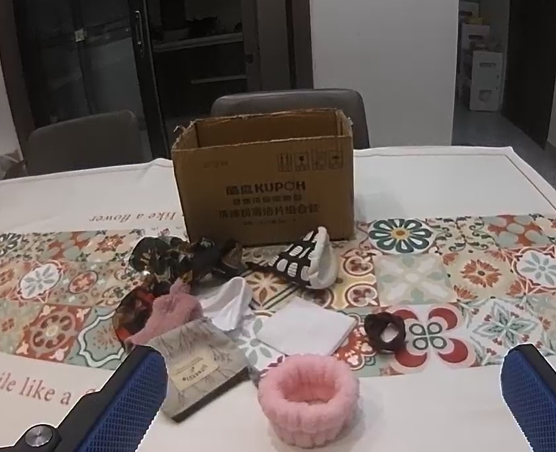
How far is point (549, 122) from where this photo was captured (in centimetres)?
246.4

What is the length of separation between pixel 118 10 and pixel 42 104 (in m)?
0.67

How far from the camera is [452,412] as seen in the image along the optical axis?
12.26 inches

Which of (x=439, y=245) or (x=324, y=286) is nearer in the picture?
(x=324, y=286)

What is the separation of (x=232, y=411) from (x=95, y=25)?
1.87 metres

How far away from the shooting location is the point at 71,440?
6.9 centimetres

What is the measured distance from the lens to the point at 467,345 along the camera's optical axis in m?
0.37

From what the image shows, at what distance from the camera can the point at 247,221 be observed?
0.55 meters

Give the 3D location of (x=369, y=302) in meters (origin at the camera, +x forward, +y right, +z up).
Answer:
(0.451, 0.102, -0.088)

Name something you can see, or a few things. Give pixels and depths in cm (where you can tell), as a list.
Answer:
- pink fluffy headband (308, 402)
- open cardboard box (265, 177): 51.3 cm
- white folded cloth (306, 331): 41.5 cm
- dark scrunchie (384, 331): 40.9 cm
- grey pouch (199, 369): 37.6 cm
- pink cloth (169, 313): 42.1 cm

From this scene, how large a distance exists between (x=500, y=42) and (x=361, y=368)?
3832 mm

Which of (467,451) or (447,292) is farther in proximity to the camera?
(447,292)

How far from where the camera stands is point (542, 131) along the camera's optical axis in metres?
2.59

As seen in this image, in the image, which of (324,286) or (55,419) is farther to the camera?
(324,286)

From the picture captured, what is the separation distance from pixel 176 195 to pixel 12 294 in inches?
13.85

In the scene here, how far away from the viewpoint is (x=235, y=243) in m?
0.50

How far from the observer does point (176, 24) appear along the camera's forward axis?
354.6 centimetres

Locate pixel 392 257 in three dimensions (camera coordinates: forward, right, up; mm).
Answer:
(516, 149, -41)
